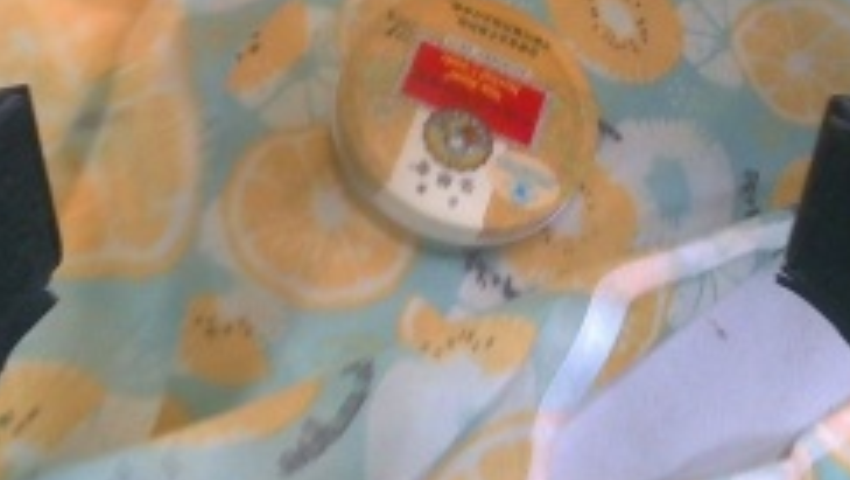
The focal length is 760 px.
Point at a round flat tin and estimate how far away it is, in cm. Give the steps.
Location: (463, 120)
Edge pixels: (337, 119), (596, 119)
Size in the image = 596 - 337 = 259 px
Real size ≈ 7.0 cm
Depth = focal length × real size / size in the image = 760 × 7.0 / 259 = 20.5 cm
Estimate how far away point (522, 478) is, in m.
0.14
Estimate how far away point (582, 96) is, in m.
0.20
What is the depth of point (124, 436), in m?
0.17
